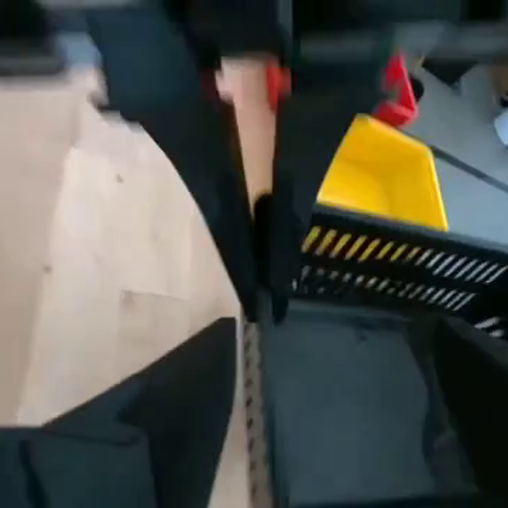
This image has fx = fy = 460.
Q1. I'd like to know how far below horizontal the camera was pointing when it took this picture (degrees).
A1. roughly 50 degrees

